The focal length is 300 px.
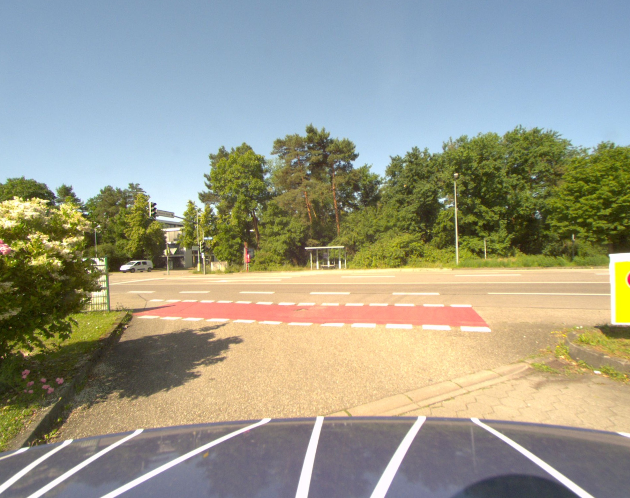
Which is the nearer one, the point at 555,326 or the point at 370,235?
the point at 555,326

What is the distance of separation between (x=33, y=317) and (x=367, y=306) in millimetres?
7343

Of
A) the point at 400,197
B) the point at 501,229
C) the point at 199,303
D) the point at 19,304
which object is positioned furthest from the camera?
the point at 400,197

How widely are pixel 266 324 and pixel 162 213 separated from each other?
2359 cm

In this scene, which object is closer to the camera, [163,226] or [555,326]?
[555,326]

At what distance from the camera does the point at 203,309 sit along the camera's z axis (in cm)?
933

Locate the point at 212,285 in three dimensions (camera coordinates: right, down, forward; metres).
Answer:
(-5.52, 1.98, 16.26)

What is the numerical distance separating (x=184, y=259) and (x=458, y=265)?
214 feet

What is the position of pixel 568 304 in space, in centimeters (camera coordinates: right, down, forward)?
(675, 149, 781)

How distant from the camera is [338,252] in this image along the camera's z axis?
115 feet

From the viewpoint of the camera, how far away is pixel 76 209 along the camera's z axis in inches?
2167

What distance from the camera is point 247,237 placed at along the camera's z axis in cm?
3998

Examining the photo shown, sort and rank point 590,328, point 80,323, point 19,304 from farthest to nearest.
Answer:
point 590,328 → point 80,323 → point 19,304

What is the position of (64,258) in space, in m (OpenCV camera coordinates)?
(-2.79, 0.11, 3.41)

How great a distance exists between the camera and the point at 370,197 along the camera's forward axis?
50.9 m

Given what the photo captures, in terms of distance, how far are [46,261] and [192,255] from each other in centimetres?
7550

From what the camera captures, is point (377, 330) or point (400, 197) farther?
point (400, 197)

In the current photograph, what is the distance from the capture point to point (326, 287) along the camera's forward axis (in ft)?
43.7

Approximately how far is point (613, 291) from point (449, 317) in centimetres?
318

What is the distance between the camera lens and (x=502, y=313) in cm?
717

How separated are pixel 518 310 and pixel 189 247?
64459 millimetres

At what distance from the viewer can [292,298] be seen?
10833mm

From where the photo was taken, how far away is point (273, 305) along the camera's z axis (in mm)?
9588
